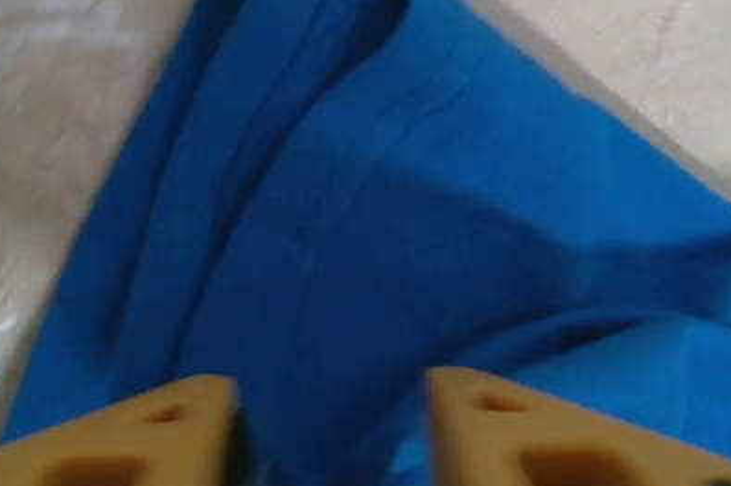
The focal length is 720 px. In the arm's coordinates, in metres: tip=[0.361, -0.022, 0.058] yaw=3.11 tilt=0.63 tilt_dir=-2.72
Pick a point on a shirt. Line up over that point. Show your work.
Shirt: pixel (382, 203)
Going straight down, the gripper lands at: (222, 315)
Gap right in the picture: about 0.032 m
Gap up in the picture: about 0.015 m
Picture right, in the arm's axes = (cos(yaw), sin(yaw)) = (cos(3.11), sin(3.11)) = (-1.000, 0.032)
Picture up, in the arm's axes = (-sin(yaw), cos(yaw)) = (-0.032, -1.000)
Move = gap right * picture right + gap up * picture up = 0.032 * (-1.000, 0.032) + 0.015 * (-0.032, -1.000) = (-0.032, -0.014) m
Goal = tip + move = (0.361, -0.022) + (-0.032, -0.014) = (0.329, -0.036) m
Distance to move = sqrt((-0.032)^2 + (-0.014)^2) = 0.035 m
Lined up before the move (within 0.02 m)? 0.035 >= 0.02, so no
